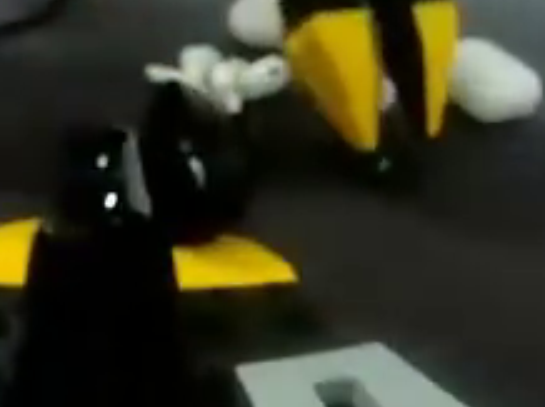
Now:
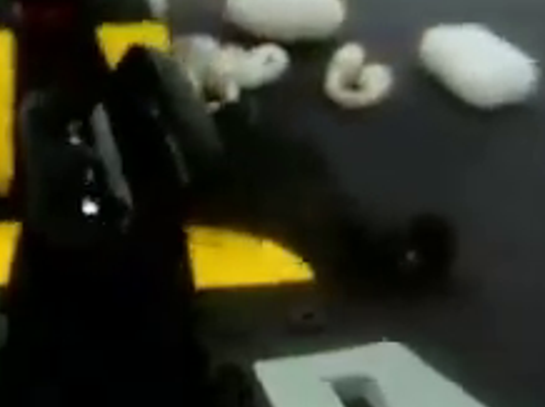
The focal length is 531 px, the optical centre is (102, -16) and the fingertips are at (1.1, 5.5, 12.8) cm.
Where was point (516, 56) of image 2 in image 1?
[521, 70]
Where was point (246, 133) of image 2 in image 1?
[246, 141]
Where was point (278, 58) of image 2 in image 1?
[282, 70]
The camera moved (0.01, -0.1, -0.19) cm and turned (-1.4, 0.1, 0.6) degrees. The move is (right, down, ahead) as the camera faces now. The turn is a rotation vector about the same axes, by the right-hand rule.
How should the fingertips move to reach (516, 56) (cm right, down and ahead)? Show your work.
Match in image 1: (521, 70)
Lens distortion: too large to triangulate
Depth by eye ≈ 18.5 cm
Right of the camera ≈ 18.8 cm
Down from the camera ≈ 3.2 cm
From the fingertips = (right, down, depth) - fingertips = (18.8, 3.2, 18.5) - (1.1, 5.5, 12.8) = (17.7, -2.3, 5.7) cm
Between the fingers? no
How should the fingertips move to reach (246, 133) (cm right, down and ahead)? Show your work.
Match in image 1: (246, 141)
Lens distortion: too large to triangulate
Depth by eye ≈ 18.4 cm
Right of the camera ≈ 5.3 cm
Down from the camera ≈ 5.5 cm
From the fingertips = (right, down, depth) - fingertips = (5.3, 5.5, 18.4) - (1.1, 5.5, 12.8) = (4.2, 0.0, 5.6) cm
Between the fingers? no
